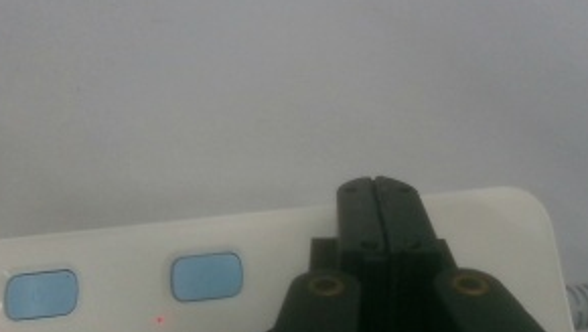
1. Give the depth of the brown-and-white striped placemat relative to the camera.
Brown-and-white striped placemat not visible
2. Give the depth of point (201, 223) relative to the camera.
11.8 centimeters
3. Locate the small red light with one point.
(159, 320)
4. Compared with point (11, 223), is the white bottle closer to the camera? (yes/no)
No white bottle in view
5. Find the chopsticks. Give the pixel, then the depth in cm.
Not in this picture
